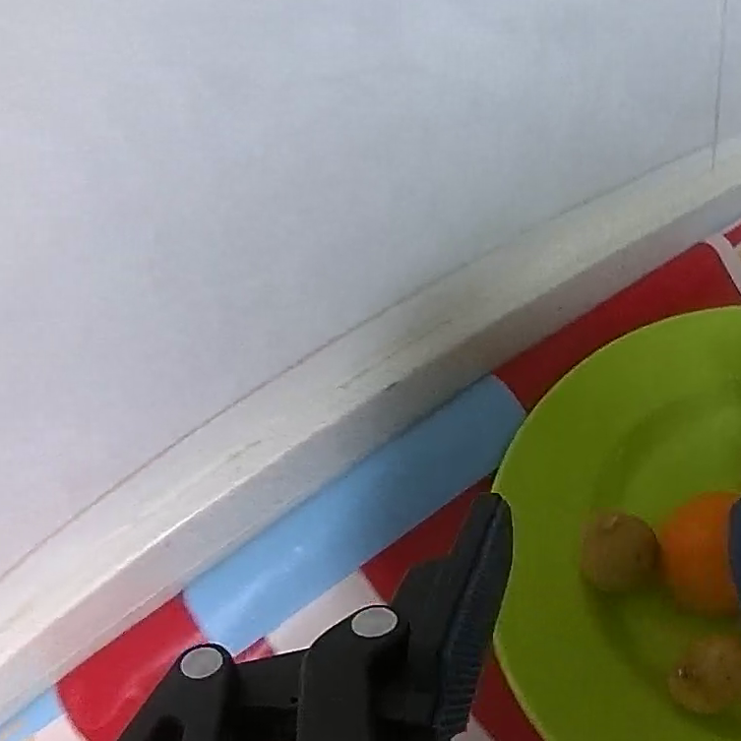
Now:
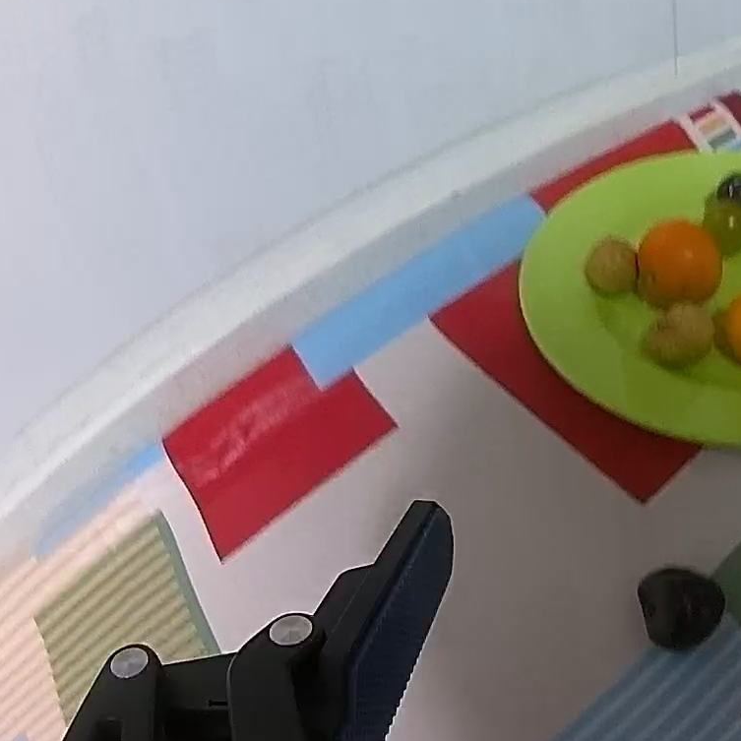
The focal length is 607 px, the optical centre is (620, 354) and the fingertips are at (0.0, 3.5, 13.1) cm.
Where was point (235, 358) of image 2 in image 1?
[117, 611]
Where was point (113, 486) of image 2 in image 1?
[16, 729]
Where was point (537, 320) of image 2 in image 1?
[506, 630]
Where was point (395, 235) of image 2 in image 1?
[320, 441]
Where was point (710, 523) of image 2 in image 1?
out of view
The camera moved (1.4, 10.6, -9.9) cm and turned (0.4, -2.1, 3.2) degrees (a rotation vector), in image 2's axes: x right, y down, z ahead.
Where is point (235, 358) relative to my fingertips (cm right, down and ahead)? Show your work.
In image 1: (117, 611)
Lens distortion: too large to triangulate
Depth by eye ≈ 25.7 cm
Right of the camera ≈ -19.1 cm
Down from the camera ≈ 0.2 cm
Offset = (right, down, depth) − fingertips = (-19.1, 0.2, 25.7) − (0.0, 3.5, 13.1) = (-19.1, -3.3, 12.6) cm
Between the fingers? no
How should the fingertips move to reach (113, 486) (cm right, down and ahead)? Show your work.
In image 1: (16, 729)
Lens distortion: too large to triangulate
Depth by eye ≈ 21.8 cm
Right of the camera ≈ -25.3 cm
Down from the camera ≈ 6.6 cm
Offset = (right, down, depth) − fingertips = (-25.3, 6.6, 21.8) − (0.0, 3.5, 13.1) = (-25.3, 3.1, 8.7) cm
Between the fingers? no
